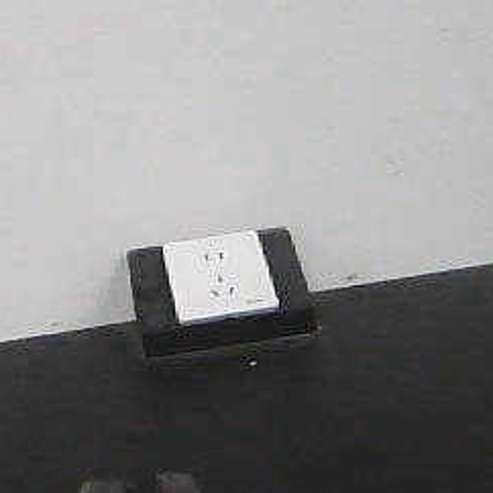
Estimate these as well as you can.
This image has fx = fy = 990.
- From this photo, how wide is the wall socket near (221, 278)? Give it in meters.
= 0.085
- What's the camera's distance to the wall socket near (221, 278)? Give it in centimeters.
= 84.4
